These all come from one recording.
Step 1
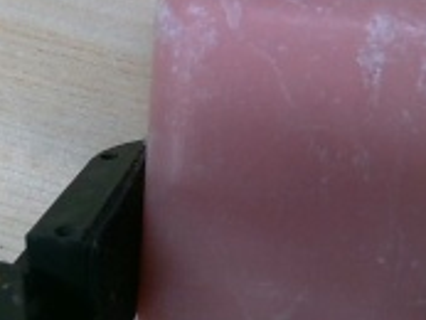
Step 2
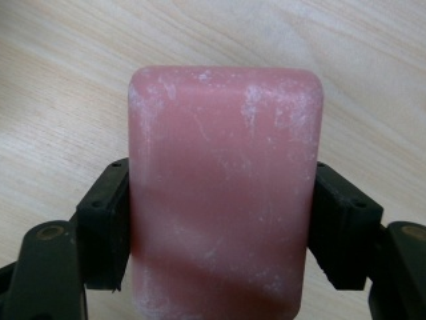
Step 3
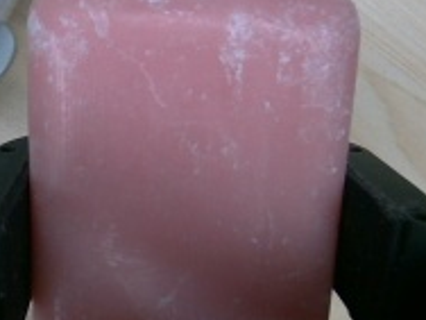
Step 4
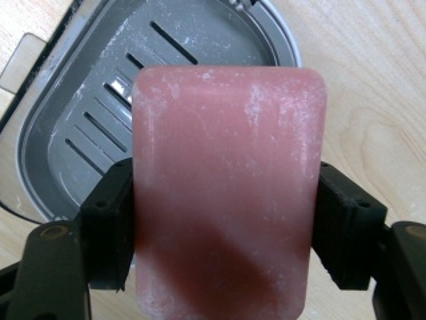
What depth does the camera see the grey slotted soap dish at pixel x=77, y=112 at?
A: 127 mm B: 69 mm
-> A: 127 mm
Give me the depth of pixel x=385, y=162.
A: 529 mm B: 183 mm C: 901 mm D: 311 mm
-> B: 183 mm
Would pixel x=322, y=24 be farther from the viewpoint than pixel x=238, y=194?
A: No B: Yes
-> B: Yes
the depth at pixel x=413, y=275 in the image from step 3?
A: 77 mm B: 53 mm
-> A: 77 mm
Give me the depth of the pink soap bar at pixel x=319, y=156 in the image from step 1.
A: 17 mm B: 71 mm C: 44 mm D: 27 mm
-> B: 71 mm
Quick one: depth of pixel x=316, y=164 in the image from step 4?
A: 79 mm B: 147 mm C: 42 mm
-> A: 79 mm
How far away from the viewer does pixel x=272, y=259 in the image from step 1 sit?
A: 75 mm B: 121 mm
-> A: 75 mm
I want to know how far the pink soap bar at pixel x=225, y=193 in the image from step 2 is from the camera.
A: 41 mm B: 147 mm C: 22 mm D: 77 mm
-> D: 77 mm
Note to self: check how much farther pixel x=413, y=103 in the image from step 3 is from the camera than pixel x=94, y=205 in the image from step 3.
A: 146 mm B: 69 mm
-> A: 146 mm
